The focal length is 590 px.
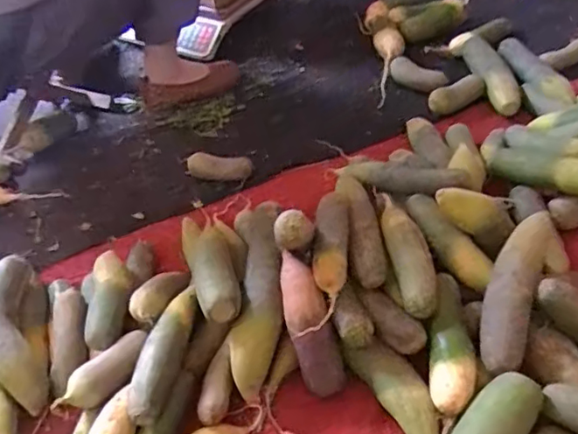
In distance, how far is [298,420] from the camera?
75.2 cm

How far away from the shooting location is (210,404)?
718mm

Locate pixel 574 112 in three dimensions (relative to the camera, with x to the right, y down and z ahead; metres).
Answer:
(0.502, -0.183, 1.031)

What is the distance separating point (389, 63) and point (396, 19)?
0.263m

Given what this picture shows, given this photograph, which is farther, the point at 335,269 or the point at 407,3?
the point at 407,3

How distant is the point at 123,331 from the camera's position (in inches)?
30.34

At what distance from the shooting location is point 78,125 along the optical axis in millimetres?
1185

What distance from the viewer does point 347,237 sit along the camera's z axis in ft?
2.535

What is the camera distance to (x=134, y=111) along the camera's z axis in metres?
1.245

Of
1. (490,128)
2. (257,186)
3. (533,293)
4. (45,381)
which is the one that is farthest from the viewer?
(490,128)

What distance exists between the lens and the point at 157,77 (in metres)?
1.382

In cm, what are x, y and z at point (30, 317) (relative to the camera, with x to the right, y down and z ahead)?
(-36.9, 14.3, 83.8)

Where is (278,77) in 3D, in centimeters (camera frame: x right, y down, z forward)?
(-2.3, -31.3, 131.8)

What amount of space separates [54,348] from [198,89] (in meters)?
0.610

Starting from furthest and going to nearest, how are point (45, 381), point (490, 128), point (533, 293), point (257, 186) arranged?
point (490, 128), point (257, 186), point (45, 381), point (533, 293)

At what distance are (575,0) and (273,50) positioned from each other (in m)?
0.784

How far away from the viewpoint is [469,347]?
2.279 feet

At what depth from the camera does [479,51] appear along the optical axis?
1.294 meters

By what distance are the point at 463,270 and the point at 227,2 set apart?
36.85 inches

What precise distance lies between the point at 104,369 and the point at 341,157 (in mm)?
578

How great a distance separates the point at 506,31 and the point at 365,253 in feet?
2.599

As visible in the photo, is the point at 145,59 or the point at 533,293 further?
the point at 145,59

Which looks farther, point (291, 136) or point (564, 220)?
point (291, 136)
